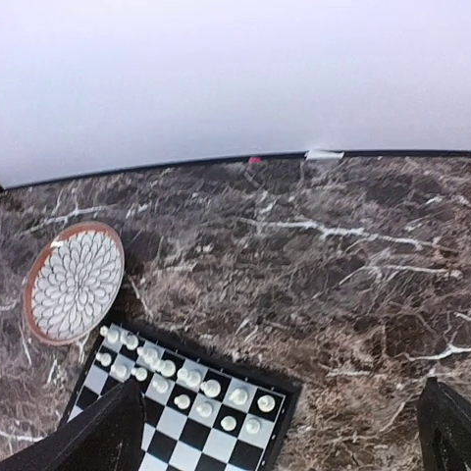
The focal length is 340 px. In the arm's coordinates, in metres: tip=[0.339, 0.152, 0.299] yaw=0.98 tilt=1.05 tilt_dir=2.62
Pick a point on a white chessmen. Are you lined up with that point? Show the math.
White chessmen: at (265, 402)
Where the gripper would land if it went straight down: (312, 429)
Offset right in the image: about -0.049 m
Offset up in the image: about 0.031 m
Image right, in the arm's axes = (cos(yaw), sin(yaw)) = (cos(0.98), sin(0.98)) = (0.557, 0.830)
Image up, in the arm's axes = (-sin(yaw), cos(yaw)) = (-0.830, 0.557)
Move = offset right * image right + offset up * image up = -0.049 * (0.557, 0.830) + 0.031 * (-0.830, 0.557) = (-0.053, -0.023) m
New position = tip + move = (0.339, 0.152) + (-0.053, -0.023) = (0.286, 0.129) m
Distance to move = sqrt((-0.053)^2 + (-0.023)^2) = 0.058 m
Lined up (within 0.02 m)? 0.058 >= 0.02, so no
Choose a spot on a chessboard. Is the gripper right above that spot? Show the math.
Chessboard: at (220, 414)
Where the gripper would land if it went straight down: (312, 429)
Offset right in the image: about -0.102 m
Offset up in the image: about 0.016 m
Image right, in the arm's axes = (cos(yaw), sin(yaw)) = (cos(0.98), sin(0.98)) = (0.557, 0.830)
Image up, in the arm's axes = (-sin(yaw), cos(yaw)) = (-0.830, 0.557)
Move = offset right * image right + offset up * image up = -0.102 * (0.557, 0.830) + 0.016 * (-0.830, 0.557) = (-0.070, -0.076) m
New position = tip + move = (0.339, 0.152) + (-0.070, -0.076) = (0.269, 0.076) m
Distance to move = sqrt((-0.070)^2 + (-0.076)^2) = 0.103 m
Lined up (within 0.02 m)? 0.103 >= 0.02, so no
